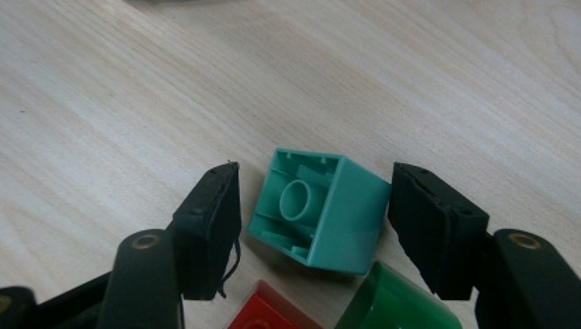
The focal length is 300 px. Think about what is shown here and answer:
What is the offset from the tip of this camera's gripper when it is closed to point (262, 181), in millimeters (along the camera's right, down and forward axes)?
(-19, 0, 2)

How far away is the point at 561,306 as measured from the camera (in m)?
0.048

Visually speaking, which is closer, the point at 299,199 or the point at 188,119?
the point at 299,199

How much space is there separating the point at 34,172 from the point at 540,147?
0.198 metres

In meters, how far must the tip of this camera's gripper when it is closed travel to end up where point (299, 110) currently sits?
0.029

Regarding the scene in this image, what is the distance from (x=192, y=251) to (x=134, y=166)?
0.066 m

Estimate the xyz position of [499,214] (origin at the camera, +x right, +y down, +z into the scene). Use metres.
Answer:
(0.080, 0.019, 0.113)

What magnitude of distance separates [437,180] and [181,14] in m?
0.117

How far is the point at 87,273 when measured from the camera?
0.360 feet

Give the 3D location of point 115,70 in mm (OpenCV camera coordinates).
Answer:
(-71, -38, 121)

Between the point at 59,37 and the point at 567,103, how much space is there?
20.9cm

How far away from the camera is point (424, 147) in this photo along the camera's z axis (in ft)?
0.382

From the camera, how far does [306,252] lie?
3.11 inches

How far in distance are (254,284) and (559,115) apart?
137 mm

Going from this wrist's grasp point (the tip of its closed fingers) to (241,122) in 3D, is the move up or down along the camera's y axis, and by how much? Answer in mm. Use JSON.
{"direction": "up", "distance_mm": 23}

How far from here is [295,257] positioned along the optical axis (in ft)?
0.254

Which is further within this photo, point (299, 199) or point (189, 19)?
point (189, 19)

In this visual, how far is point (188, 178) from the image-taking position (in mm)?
115

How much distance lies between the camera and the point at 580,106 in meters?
0.119

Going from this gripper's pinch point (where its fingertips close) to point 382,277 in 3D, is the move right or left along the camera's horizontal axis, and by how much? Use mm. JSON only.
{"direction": "right", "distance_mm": 22}

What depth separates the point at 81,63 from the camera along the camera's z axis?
0.121 meters

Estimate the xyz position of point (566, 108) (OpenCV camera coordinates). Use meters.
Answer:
(0.111, -0.022, 0.119)

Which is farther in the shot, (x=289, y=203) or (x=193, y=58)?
(x=193, y=58)

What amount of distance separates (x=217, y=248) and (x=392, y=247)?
70mm

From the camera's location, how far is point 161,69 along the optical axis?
0.396ft
